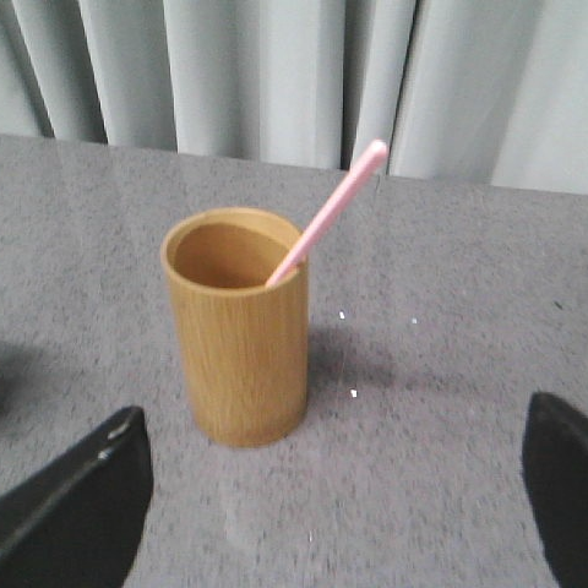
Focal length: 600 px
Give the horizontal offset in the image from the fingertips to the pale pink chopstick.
Right by 0.6 in

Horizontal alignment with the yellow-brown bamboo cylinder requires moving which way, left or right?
Left

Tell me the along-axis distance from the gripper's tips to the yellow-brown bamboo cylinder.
7.3 in

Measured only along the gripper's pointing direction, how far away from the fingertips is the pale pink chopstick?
6.3 in

